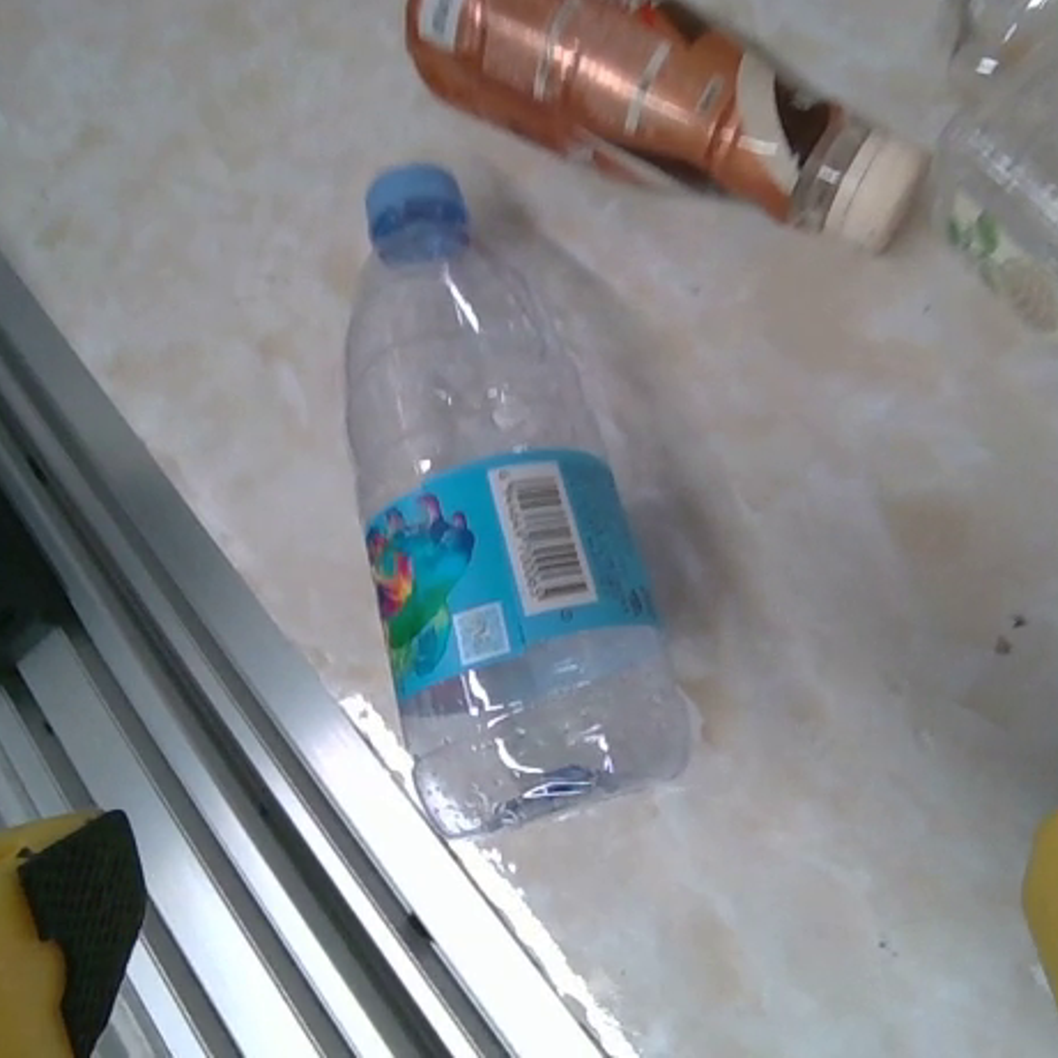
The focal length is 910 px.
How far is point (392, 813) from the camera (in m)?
0.274
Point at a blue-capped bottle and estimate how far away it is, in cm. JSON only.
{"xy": [543, 707], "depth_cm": 22.0}
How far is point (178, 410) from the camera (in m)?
0.336
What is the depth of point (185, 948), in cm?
27.9
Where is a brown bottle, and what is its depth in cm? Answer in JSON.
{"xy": [555, 47], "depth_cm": 26.6}
